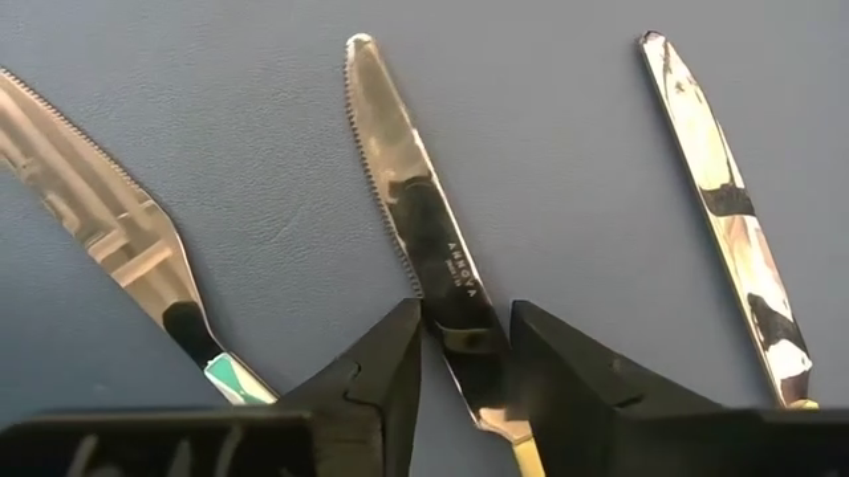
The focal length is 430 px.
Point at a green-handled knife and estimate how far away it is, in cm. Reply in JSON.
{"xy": [104, 210], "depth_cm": 9.3}
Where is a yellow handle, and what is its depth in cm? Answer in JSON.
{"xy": [525, 452], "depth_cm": 10.2}
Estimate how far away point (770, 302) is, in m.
0.11
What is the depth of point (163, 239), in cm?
9.4
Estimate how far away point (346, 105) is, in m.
0.10
